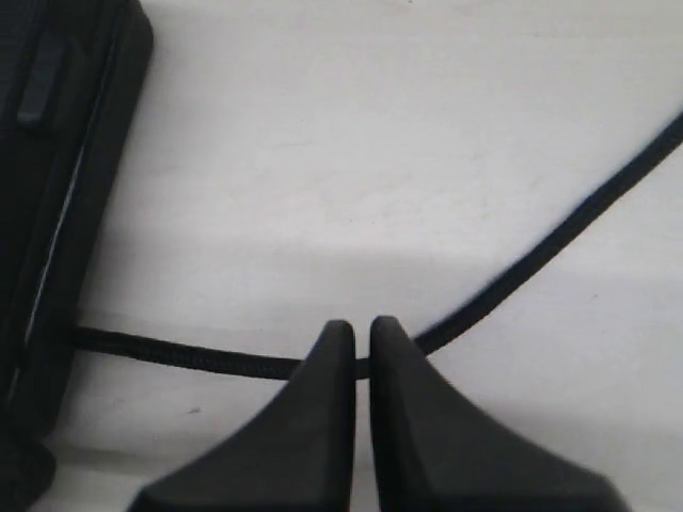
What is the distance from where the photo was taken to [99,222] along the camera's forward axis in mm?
178

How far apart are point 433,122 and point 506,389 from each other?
9.3 cm

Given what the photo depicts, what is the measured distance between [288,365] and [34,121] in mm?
103

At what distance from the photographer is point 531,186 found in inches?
7.04

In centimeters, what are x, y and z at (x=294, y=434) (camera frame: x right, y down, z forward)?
(-0.6, 2.7, 7.0)

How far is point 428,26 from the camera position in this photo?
189mm

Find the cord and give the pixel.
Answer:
(193,357)

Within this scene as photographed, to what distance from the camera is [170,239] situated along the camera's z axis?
184 mm

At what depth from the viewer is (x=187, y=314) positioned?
0.181 m

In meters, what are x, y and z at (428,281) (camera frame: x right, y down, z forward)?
(0.030, 0.016, 0.177)

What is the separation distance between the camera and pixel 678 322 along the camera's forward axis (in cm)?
17.0

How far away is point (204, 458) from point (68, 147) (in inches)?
4.62

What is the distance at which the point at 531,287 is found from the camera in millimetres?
174

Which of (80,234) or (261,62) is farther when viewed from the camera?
(261,62)

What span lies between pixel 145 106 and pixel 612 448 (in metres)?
0.194

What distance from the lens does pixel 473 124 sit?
18.3cm
